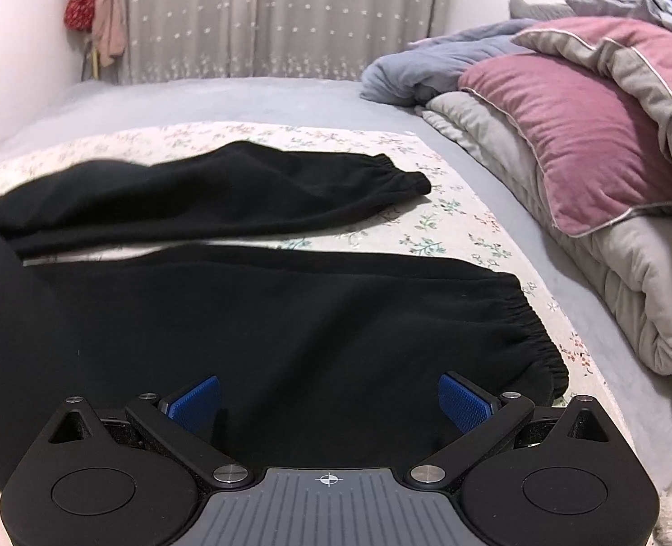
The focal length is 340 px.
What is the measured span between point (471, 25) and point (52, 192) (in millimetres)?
2152

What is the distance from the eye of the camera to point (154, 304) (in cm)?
19.0

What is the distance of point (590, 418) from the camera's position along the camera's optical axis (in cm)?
6.5

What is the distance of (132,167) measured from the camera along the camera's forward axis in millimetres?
294

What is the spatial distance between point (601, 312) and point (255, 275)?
32.0 centimetres

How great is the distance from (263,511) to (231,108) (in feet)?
2.460

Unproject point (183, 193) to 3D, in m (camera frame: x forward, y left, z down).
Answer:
(0.270, 0.134, -0.072)

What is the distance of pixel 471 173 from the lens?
0.465 metres

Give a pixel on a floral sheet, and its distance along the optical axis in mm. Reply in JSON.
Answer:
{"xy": [456, 216], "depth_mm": 344}

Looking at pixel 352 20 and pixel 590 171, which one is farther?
pixel 352 20

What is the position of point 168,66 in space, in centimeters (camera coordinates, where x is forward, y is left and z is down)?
(166.4, 106.6, -135.9)

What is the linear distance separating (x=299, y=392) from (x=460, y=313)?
0.113 metres

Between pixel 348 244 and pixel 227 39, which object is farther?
pixel 227 39

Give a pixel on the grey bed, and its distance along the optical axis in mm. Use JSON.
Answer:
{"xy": [239, 99], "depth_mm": 719}

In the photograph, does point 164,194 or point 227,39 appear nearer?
point 164,194

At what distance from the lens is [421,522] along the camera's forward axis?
41 millimetres

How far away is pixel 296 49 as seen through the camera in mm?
1771

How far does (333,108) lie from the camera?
0.701 metres

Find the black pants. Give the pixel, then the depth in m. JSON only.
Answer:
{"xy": [284, 325], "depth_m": 0.189}

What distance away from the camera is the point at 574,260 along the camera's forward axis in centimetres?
31.7
